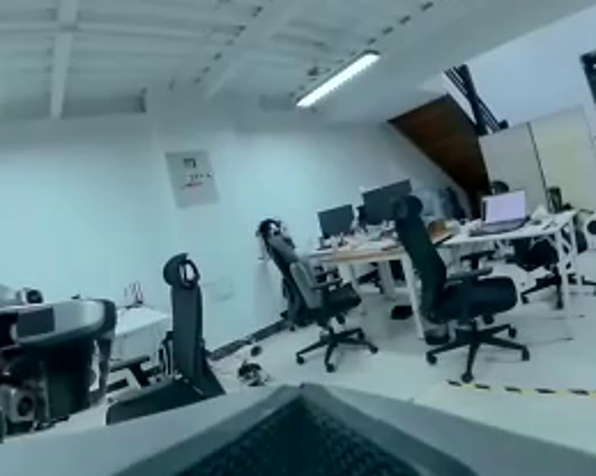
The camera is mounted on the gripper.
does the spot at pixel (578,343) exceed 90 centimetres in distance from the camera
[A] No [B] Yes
B
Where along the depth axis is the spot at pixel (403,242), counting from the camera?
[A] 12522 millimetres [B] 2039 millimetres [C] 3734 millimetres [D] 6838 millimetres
B
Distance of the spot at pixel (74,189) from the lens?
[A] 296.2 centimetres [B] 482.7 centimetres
A
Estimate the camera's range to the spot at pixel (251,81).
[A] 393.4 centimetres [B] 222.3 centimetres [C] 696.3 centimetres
A
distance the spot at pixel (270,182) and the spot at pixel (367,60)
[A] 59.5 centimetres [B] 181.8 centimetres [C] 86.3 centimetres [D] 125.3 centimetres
B
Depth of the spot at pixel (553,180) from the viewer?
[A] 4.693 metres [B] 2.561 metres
A
